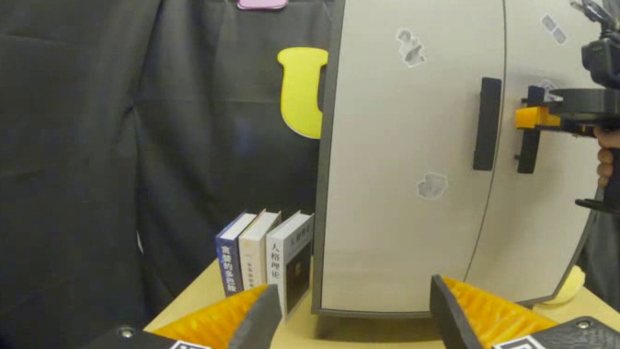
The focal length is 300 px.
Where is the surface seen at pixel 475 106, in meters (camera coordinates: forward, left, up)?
(0.368, -0.239, 0.109)

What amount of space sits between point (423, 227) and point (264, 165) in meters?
0.600

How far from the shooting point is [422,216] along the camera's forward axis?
1.403 feet

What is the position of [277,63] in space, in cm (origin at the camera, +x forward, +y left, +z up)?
(84.5, 10.9, 38.1)

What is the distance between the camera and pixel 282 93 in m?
0.846

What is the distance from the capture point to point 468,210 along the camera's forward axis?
41.4 cm

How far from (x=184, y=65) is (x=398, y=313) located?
974 mm

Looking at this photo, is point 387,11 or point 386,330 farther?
point 386,330

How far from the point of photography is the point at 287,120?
0.858 meters

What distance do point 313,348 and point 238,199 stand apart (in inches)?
23.67

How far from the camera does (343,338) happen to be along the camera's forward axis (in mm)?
537

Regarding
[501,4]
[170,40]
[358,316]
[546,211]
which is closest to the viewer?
[501,4]

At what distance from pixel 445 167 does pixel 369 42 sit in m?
0.235

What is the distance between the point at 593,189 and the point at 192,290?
34.74 inches

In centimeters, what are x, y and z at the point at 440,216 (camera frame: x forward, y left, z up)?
(42.4, -20.0, -8.0)

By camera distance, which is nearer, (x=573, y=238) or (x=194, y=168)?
(x=573, y=238)

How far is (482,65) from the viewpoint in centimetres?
34.8

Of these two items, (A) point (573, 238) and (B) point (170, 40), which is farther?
(B) point (170, 40)

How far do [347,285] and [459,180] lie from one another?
0.275 metres

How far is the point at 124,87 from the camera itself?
30.47 inches

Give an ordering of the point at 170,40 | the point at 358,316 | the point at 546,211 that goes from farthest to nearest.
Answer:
the point at 170,40
the point at 358,316
the point at 546,211

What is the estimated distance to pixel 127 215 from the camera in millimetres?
858

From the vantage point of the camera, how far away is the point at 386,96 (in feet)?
1.265
